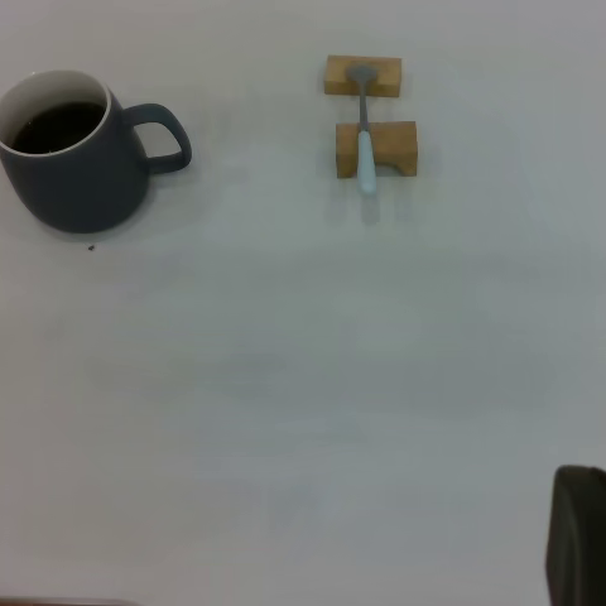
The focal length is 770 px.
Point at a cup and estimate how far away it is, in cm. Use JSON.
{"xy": [72, 178], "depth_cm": 52.5}
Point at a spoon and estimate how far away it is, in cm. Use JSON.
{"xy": [365, 142], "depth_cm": 57.5}
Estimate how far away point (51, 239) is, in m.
0.575
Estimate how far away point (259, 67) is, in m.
0.655
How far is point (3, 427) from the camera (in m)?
0.508
